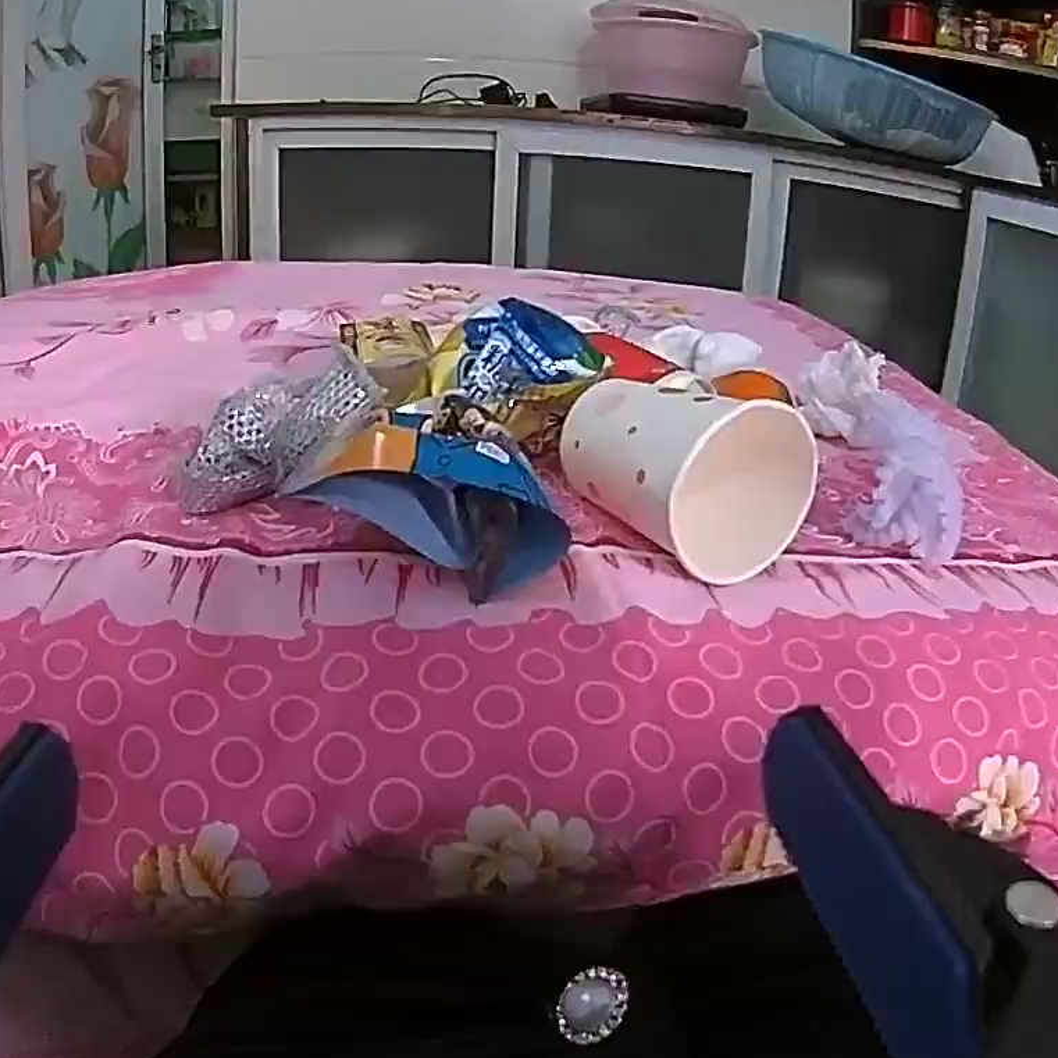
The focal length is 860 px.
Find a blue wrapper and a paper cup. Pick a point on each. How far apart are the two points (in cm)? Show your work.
Blue wrapper: at (449, 502), depth ≈ 26.9 cm
Paper cup: at (693, 470), depth ≈ 27.6 cm
Gap in the image plane ≈ 8.3 cm
Depth gap = 27.6 - 26.9 = 0.7 cm
Straight-line distance = √(gap in the image plane² + depth gap²) = √(8.3² + 0.7²) = 8.3 cm
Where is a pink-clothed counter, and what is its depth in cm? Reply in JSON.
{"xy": [282, 697], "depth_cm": 24.2}
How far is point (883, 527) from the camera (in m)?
0.328
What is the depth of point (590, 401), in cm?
34.2
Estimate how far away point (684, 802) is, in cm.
22.3
